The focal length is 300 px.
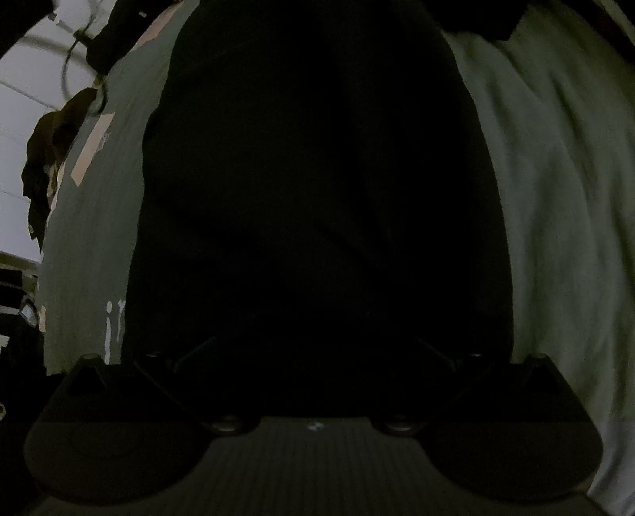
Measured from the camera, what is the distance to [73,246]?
0.322 m

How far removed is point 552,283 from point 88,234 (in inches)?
17.53

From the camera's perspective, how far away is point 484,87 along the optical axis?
0.422 feet

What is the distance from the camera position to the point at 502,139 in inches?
4.78

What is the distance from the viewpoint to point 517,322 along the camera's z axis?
10.6cm

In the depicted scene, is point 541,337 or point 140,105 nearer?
point 541,337

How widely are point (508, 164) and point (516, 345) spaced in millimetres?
88

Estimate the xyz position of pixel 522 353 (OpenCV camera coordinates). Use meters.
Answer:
(0.090, 0.038, 0.103)

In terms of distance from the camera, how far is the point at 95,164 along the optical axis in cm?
36.1

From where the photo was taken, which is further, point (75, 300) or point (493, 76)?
point (75, 300)

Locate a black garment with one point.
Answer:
(318, 179)

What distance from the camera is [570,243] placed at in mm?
99

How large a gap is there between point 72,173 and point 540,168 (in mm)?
788

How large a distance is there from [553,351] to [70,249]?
20.73 inches

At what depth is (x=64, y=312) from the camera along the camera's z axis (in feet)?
0.935

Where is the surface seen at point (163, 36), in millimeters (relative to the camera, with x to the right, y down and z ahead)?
(-348, -523, 446)

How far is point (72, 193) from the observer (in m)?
0.413
